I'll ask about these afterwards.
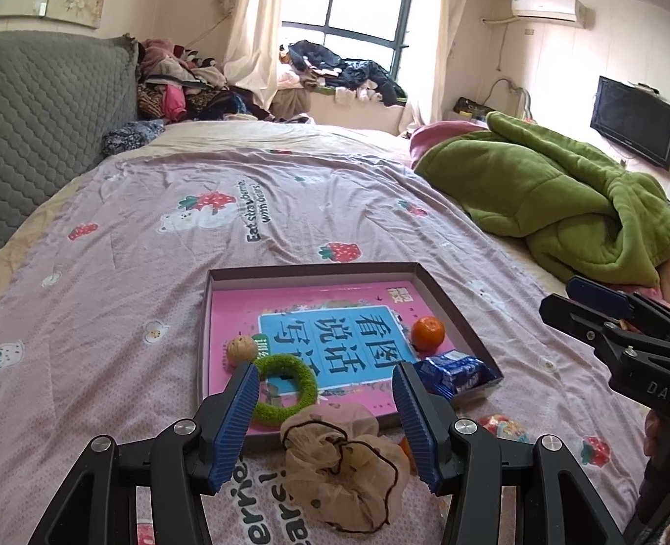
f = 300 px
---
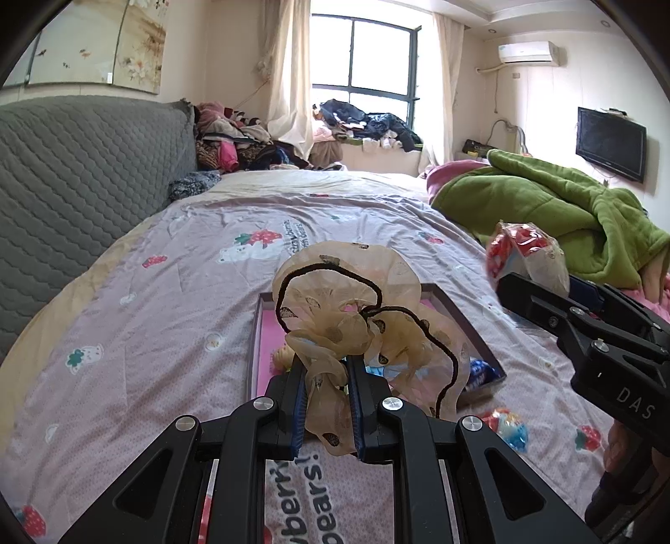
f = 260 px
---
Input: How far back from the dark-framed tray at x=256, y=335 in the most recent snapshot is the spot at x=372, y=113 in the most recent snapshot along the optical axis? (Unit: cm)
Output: 234.9 cm more distance.
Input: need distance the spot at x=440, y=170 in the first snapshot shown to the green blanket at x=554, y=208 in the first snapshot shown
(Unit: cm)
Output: Around 35.6 cm, point to point.
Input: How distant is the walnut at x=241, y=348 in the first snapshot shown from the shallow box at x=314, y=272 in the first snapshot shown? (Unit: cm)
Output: Estimated: 16.6 cm.
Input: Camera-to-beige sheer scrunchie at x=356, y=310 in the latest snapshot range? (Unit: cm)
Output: The camera is 10.6 cm from the beige sheer scrunchie at x=356, y=310 in the latest snapshot.
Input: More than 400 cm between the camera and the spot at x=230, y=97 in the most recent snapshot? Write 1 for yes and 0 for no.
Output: 0
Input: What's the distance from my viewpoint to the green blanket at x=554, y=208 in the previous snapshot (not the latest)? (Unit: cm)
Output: Its depth is about 57.3 cm.
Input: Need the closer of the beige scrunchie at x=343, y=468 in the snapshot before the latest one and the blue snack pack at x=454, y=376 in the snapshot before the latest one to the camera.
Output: Closer: the beige scrunchie
